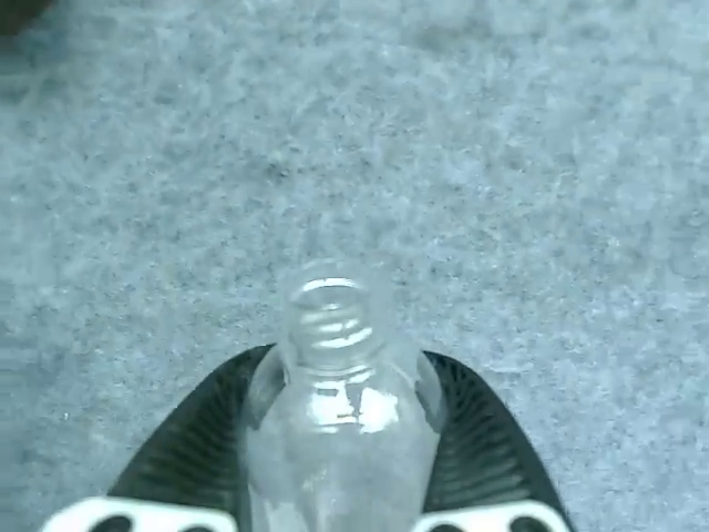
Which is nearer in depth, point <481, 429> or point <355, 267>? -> Going with point <481, 429>.
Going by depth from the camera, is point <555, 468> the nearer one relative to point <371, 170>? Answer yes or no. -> No
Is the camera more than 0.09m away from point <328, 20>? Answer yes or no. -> Yes
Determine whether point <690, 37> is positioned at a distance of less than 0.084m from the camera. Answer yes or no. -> No
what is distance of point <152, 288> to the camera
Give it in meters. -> Its depth is about 0.169m.
